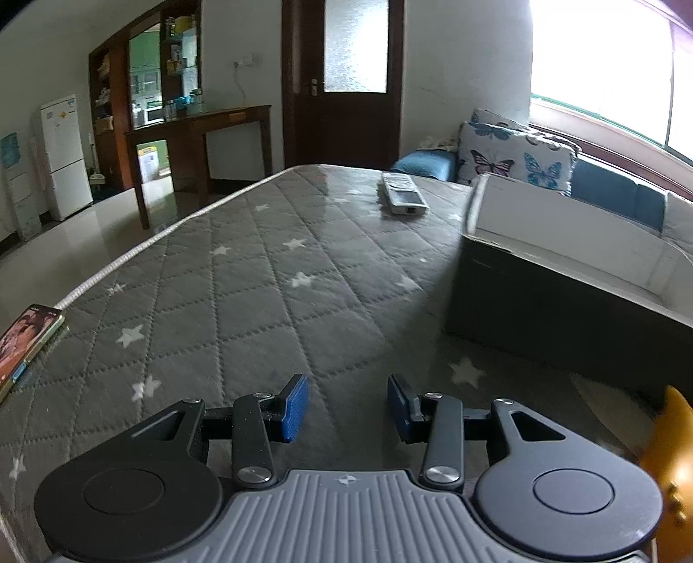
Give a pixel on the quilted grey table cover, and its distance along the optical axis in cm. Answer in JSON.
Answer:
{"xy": [260, 277], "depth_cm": 26.6}

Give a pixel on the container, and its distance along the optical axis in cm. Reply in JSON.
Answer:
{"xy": [542, 299], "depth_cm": 16.2}

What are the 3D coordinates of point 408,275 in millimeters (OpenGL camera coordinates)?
(50, 25, -273)

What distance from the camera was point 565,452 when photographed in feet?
0.196

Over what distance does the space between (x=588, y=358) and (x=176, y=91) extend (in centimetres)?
345.7

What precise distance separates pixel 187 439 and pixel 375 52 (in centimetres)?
252.0

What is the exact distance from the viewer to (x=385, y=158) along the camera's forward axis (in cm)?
201.3

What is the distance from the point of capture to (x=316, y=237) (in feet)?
1.073

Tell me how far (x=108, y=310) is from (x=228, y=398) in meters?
0.159

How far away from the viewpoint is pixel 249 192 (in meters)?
0.451

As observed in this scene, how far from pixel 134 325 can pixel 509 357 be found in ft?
0.911

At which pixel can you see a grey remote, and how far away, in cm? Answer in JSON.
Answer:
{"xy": [403, 199], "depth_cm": 39.2}

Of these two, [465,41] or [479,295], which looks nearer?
[479,295]

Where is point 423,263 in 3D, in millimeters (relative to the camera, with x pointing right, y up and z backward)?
(69, 39, -292)

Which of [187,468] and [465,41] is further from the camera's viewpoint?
[465,41]

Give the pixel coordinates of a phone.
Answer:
(22,342)

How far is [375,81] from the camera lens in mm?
1895

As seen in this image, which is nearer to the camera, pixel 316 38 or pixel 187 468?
pixel 187 468

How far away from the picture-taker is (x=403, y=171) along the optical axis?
113.1 centimetres

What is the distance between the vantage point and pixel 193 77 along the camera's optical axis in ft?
7.121

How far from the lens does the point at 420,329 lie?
21.9cm
